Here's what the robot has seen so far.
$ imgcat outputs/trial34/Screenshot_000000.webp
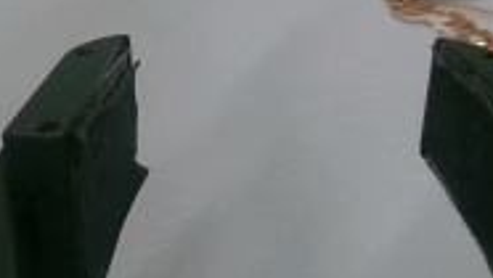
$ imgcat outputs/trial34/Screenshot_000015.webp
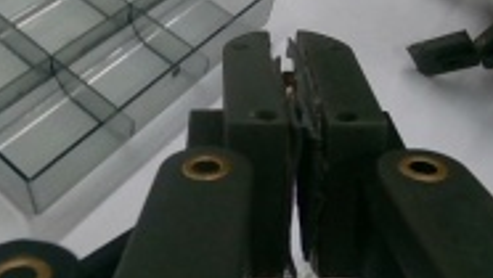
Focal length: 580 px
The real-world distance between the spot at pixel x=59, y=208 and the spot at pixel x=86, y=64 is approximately 8.9 centimetres.
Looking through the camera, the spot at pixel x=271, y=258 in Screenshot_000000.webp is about 15.5 centimetres away.
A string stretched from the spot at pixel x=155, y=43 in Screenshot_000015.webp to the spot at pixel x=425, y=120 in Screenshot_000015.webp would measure 17.3 centimetres.
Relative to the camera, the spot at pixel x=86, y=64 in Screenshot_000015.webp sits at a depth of 33.0 centimetres.
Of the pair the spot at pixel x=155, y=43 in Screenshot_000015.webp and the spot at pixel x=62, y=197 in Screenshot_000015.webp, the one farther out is the spot at pixel x=155, y=43 in Screenshot_000015.webp.
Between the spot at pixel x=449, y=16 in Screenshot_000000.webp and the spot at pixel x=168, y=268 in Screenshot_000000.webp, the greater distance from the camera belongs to the spot at pixel x=449, y=16 in Screenshot_000000.webp.
